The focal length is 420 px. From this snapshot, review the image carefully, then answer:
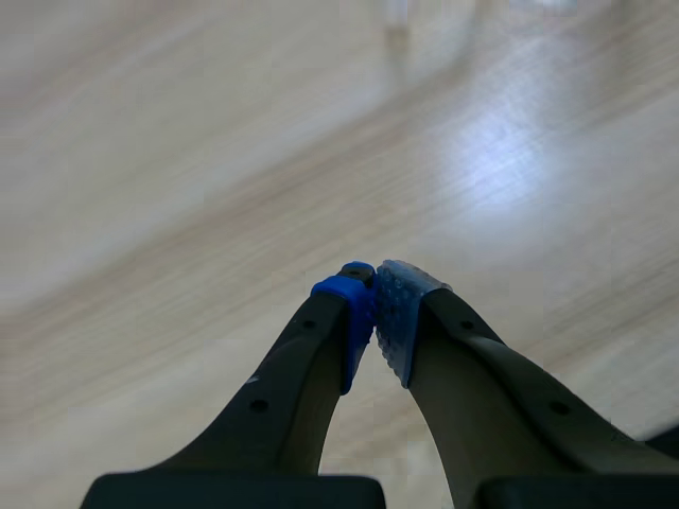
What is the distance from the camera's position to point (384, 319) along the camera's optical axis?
0.400 feet

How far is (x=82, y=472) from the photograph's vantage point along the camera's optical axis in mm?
221

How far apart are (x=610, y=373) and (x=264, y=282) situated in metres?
0.169

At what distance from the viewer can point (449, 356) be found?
0.297 ft

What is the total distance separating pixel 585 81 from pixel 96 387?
316mm

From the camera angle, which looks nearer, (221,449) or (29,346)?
(221,449)

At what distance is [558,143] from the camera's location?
8.27 inches

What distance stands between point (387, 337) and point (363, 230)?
108 millimetres

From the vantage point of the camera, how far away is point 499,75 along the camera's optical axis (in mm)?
231

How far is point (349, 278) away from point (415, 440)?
0.105 meters

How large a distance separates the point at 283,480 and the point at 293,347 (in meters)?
0.041

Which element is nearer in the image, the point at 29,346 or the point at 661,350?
the point at 661,350

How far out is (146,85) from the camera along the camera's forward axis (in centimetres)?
30.2

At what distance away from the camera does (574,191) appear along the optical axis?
0.659ft

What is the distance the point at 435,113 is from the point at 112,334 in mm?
226

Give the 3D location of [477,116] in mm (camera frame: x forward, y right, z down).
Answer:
(226, 73, -80)

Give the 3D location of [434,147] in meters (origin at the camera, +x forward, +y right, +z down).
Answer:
(0.227, 0.050, -0.063)

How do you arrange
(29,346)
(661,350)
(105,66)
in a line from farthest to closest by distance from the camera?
(105,66) > (29,346) > (661,350)

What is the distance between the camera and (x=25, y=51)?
0.351 meters

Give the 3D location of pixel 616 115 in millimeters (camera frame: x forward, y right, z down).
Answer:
(207, 137, -74)

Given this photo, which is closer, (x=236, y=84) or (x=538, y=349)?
(x=538, y=349)

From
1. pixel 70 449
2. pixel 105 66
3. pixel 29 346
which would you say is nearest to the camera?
pixel 70 449

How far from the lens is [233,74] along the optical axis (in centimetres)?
28.3
